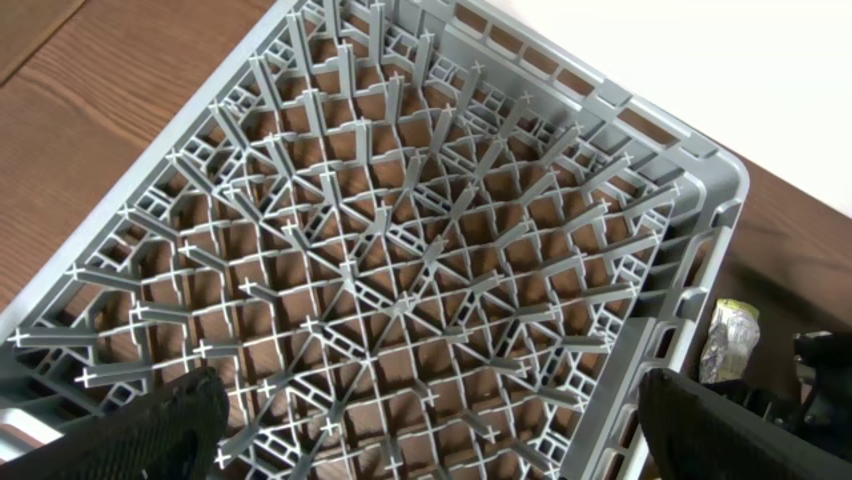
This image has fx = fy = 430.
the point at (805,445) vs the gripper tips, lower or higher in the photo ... lower
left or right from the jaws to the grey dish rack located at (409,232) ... left
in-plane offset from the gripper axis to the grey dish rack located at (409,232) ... 2.0 centimeters to the left, 11.2 centimeters down
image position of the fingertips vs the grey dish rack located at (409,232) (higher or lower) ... lower
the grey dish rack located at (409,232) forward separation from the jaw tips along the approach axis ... 32.3 centimeters
